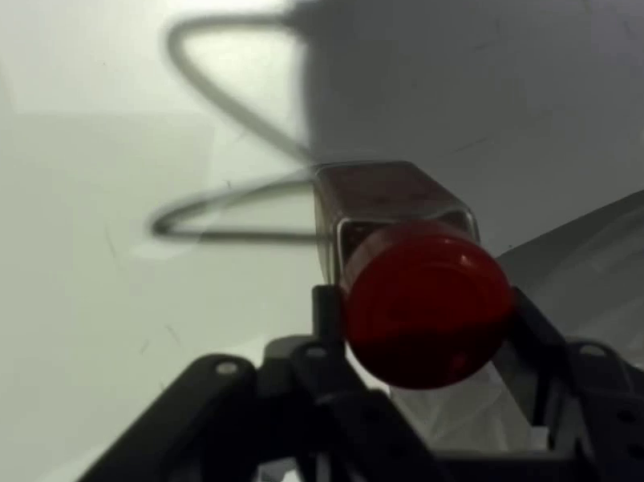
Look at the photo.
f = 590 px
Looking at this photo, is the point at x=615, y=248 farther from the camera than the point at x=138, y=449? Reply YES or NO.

YES.

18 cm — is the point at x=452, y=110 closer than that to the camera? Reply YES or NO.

NO.

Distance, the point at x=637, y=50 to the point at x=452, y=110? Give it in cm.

7.5 cm.

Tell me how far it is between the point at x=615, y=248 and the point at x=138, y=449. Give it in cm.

20.5 cm.

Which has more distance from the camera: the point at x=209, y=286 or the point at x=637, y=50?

The point at x=209, y=286.

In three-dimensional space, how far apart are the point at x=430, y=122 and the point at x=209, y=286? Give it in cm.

12.5 cm.

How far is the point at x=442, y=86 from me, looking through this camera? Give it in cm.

24.5 cm.

